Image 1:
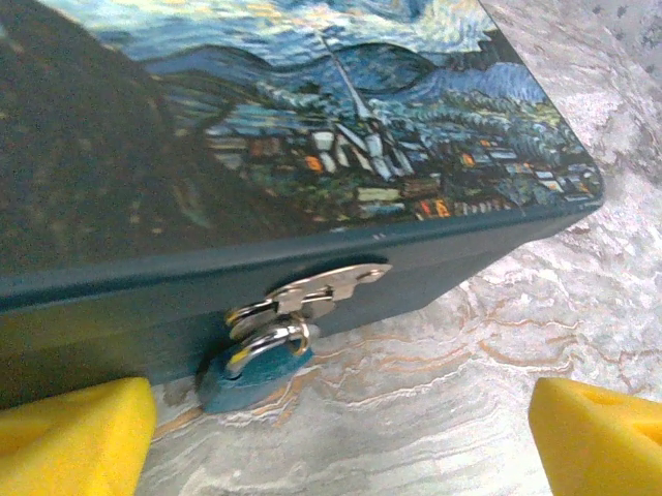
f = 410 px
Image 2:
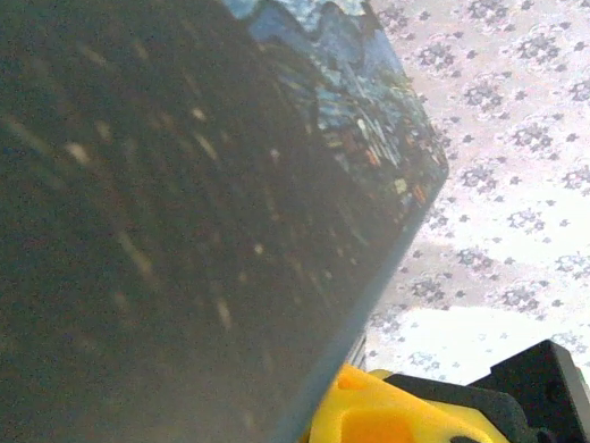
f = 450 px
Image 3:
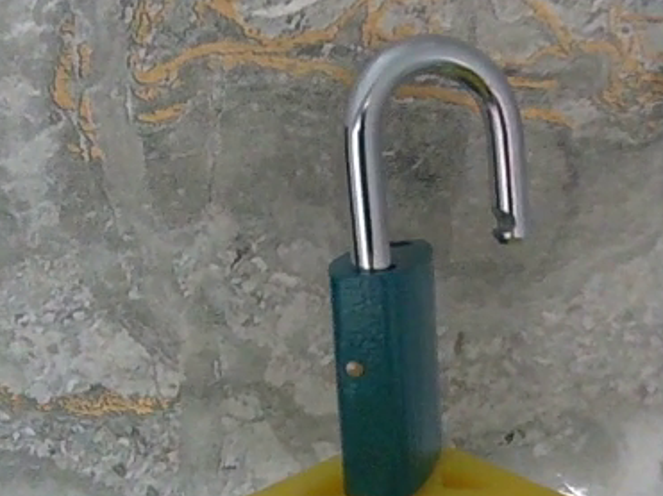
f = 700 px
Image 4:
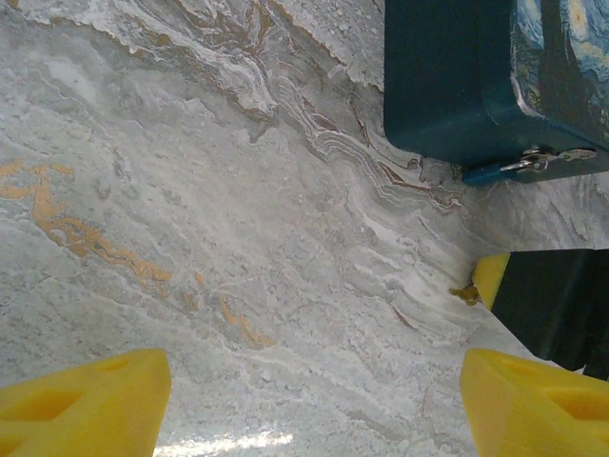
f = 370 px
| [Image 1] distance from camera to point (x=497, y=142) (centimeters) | 9 |
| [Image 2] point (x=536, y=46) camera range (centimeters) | 60 |
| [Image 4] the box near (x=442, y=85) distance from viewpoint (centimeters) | 18 |
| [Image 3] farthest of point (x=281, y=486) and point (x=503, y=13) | point (x=503, y=13) |
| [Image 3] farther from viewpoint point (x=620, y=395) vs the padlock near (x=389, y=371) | point (x=620, y=395) |
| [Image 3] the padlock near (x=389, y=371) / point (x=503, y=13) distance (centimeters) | 6 |
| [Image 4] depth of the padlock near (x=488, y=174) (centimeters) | 23 |
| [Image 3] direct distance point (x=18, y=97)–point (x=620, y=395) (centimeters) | 11 |
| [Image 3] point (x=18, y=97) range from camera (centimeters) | 11 |
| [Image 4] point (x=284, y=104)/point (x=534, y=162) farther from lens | point (x=534, y=162) |
